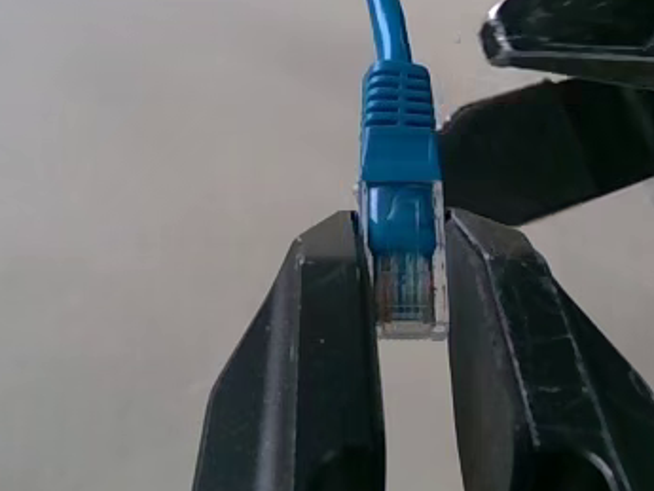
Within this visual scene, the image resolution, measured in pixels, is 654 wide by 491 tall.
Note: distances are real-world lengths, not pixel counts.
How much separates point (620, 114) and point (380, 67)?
43 mm

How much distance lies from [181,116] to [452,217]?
5.93 inches

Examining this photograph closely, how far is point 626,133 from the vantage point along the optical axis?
12.2cm

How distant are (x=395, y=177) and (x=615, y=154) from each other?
4.6 centimetres

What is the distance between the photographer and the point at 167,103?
0.758 ft

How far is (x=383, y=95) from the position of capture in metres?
0.106

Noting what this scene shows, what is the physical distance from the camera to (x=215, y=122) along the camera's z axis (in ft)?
0.760

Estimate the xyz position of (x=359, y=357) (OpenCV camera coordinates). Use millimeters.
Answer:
(3, 10, 68)

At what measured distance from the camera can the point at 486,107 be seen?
0.124 m

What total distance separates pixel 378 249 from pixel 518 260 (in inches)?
0.79

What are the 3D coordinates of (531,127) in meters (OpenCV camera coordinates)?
(0.034, -0.020, 0.123)

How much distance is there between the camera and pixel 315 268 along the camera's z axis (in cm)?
7.9

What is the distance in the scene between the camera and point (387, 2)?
115 mm

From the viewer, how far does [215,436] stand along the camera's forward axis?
0.215ft

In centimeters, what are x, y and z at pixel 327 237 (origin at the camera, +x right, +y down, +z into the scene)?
(0.0, -0.1, 8.8)

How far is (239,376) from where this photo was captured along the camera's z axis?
0.227 feet

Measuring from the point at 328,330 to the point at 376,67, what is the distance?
0.051 metres
